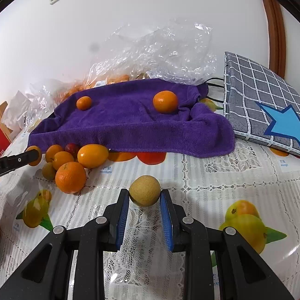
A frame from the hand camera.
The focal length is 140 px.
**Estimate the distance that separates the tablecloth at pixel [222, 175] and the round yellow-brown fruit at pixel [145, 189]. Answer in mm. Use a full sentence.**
Going straight from the tablecloth at pixel [222, 175] to the round yellow-brown fruit at pixel [145, 189] covers 94 millimetres.

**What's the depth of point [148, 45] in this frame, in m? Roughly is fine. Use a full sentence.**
From where the picture was taken, point [148, 45] is about 0.35 metres away.

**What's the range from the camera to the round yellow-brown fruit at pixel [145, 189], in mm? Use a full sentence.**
The round yellow-brown fruit at pixel [145, 189] appears at a camera distance of 108 millimetres.

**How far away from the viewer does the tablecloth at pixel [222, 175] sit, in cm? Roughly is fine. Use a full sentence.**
The z-distance from the camera to the tablecloth at pixel [222, 175] is 14 centimetres.

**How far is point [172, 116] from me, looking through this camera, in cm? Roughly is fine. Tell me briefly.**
Point [172, 116] has a depth from the camera of 23 centimetres.

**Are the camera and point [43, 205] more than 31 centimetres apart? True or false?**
false

